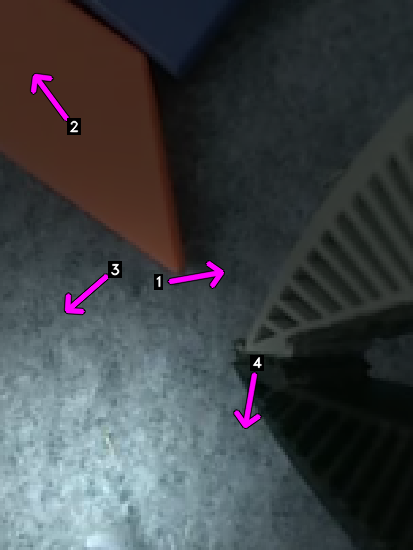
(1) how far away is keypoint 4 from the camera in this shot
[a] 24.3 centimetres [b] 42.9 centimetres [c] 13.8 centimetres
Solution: [c]
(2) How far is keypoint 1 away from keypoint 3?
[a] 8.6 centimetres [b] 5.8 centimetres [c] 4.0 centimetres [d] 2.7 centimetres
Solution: [d]
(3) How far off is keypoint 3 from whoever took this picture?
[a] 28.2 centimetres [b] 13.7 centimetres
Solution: [b]
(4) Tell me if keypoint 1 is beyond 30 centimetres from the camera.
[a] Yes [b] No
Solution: [b]
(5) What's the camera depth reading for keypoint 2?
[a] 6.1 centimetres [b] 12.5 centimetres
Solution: [b]
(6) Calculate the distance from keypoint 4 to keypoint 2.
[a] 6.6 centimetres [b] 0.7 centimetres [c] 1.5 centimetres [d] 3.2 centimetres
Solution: [a]
